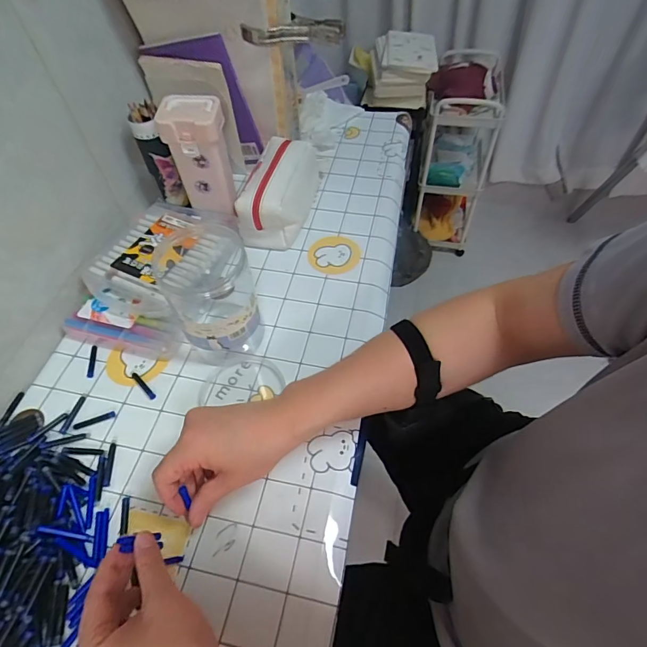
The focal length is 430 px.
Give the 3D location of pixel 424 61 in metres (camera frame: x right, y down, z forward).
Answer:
(0.300, -0.781, 1.267)

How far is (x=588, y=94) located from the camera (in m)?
1.627

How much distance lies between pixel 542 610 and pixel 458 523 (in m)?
0.153

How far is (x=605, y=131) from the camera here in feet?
5.562

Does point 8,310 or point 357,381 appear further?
point 8,310

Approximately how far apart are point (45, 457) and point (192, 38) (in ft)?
1.939

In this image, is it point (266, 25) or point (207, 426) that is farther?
point (266, 25)

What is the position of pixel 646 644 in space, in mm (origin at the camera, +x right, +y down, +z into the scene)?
(172, 171, 227)

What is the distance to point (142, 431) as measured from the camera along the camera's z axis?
49.6cm

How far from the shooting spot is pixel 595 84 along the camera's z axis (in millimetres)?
1609

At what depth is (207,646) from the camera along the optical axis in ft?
1.002

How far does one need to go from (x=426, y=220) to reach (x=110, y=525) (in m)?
1.576

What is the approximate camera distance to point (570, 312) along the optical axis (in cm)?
34.3

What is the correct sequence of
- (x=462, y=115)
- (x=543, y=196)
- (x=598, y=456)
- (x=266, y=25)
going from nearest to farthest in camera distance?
1. (x=598, y=456)
2. (x=266, y=25)
3. (x=462, y=115)
4. (x=543, y=196)

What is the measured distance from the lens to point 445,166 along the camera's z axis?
59.78 inches

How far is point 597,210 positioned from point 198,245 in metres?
1.838

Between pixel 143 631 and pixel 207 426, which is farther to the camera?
pixel 207 426

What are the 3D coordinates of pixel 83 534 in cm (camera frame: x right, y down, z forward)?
(-24.2, 21.2, 42.8)

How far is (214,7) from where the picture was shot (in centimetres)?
58.7

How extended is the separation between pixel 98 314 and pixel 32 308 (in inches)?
2.90

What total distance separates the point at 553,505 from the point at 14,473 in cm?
51.9

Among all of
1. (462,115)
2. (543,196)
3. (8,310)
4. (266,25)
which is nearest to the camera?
(8,310)

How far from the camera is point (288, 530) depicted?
430 mm
